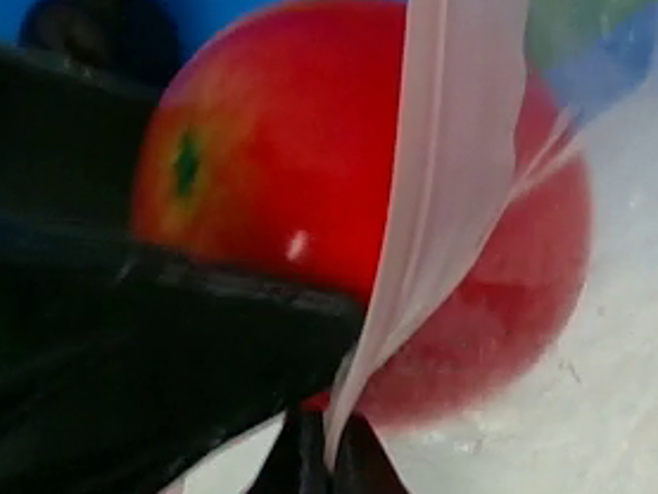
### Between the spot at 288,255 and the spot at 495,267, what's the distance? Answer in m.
0.038

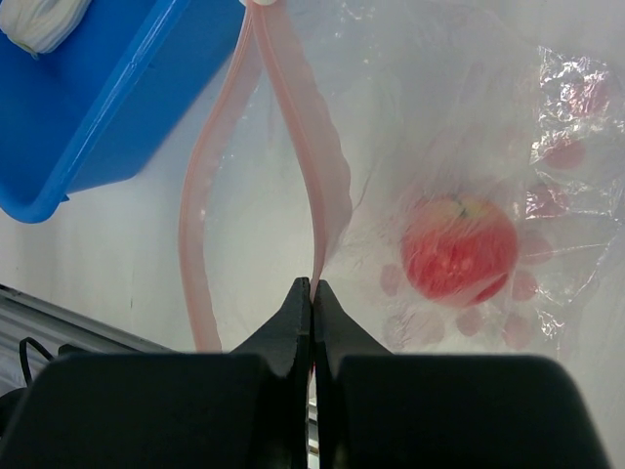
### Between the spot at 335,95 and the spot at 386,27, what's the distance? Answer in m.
0.068

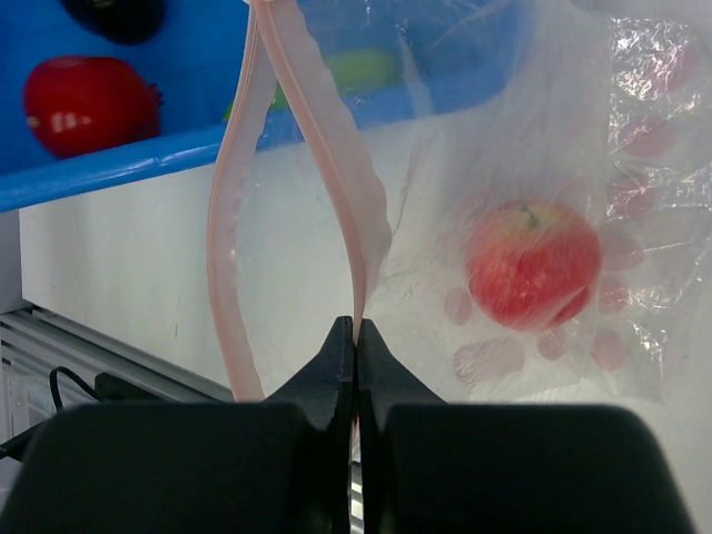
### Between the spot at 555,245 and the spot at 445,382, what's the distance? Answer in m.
0.132

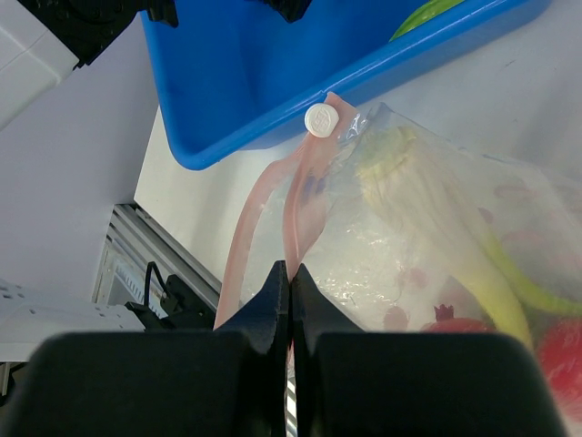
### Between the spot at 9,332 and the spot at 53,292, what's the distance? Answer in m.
0.477

